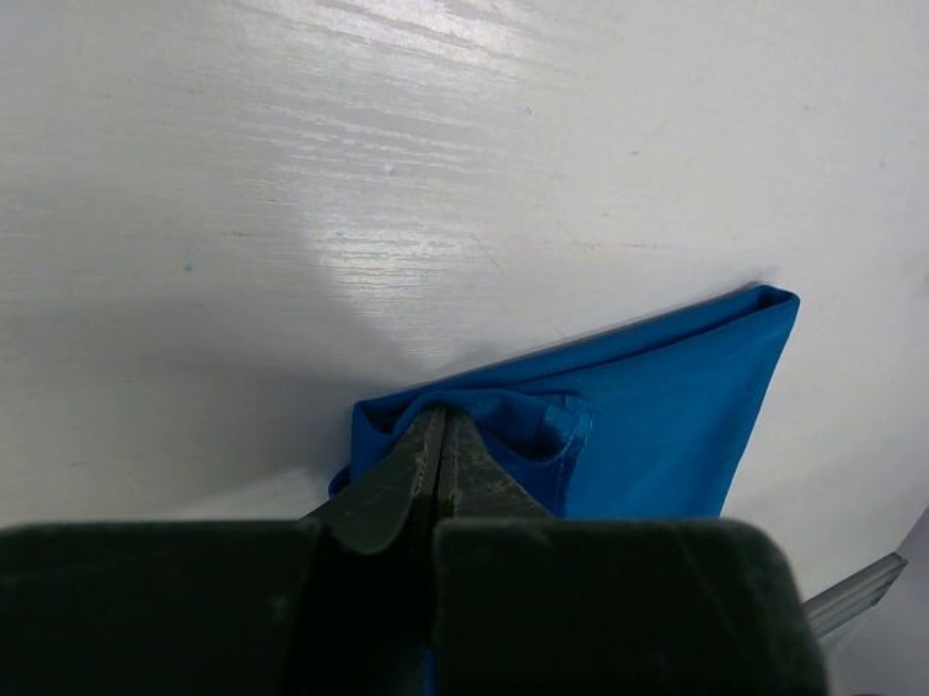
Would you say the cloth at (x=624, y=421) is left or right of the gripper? Right
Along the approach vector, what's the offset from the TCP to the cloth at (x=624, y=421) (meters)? 0.025 meters
